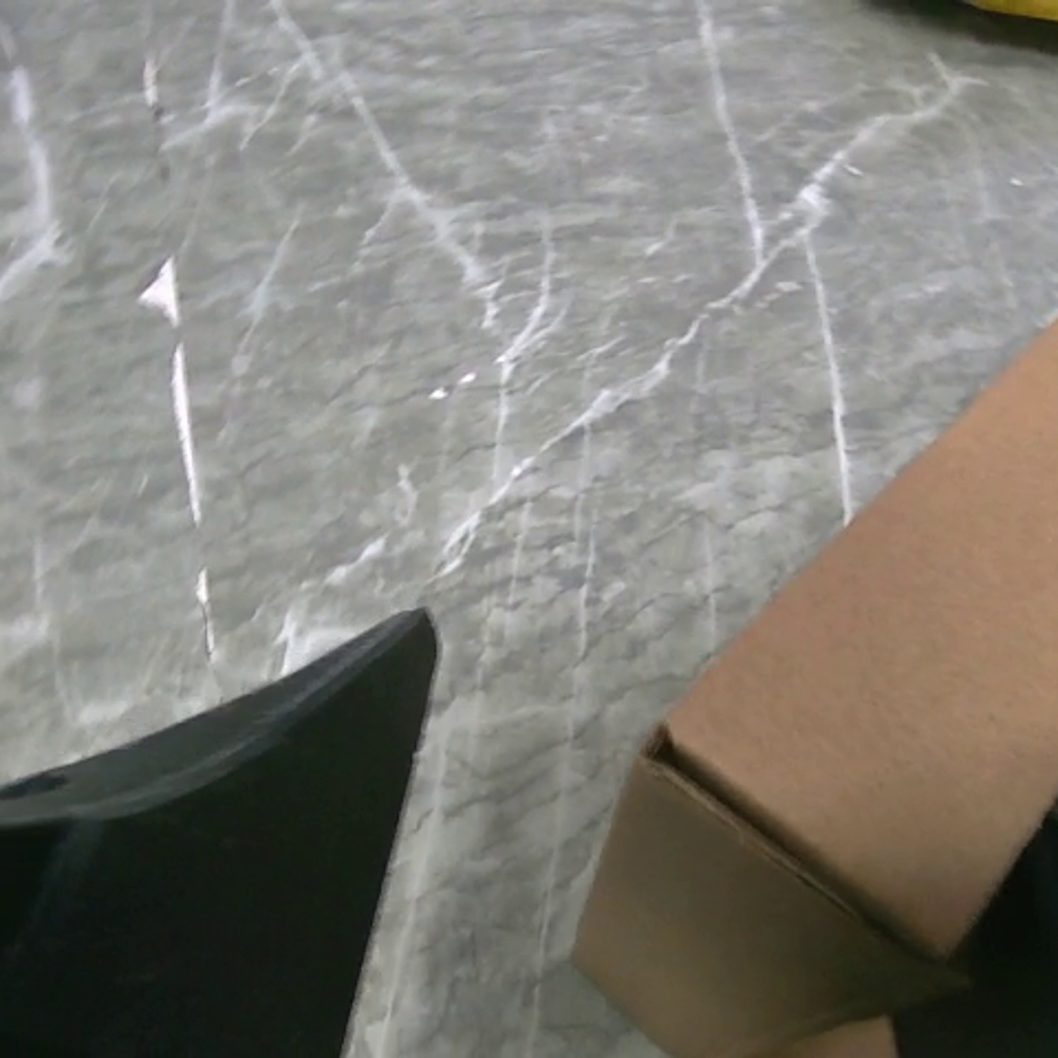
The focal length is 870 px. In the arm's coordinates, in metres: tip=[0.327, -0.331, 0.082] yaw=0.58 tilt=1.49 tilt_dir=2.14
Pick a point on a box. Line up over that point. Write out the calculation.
Box: pixel (1048, 596)
Spot straight below the gripper: (578, 769)
Gap right in the image ≈ 0.033 m
Gap up in the image ≈ -0.026 m, ignoring height (the point only appears above the landing spot because of the viewpoint)
Image right, in the arm's axes = (cos(yaw), sin(yaw)) = (cos(0.58), sin(0.58)) = (0.836, 0.548)
Image up, in the arm's axes = (-sin(yaw), cos(yaw)) = (-0.548, 0.836)
Move = gap right × image right + gap up × image up = 0.033 × (0.836, 0.548) + (-0.026) × (-0.548, 0.836) = (0.042, -0.004) m
Goal = tip + move = (0.327, -0.331) + (0.042, -0.004) = (0.369, -0.335) m
Length of the move = √(0.042² + (-0.004)²) = 0.042 m
Lined up before the move (within 0.02 m)? 0.042 ≥ 0.02, so no
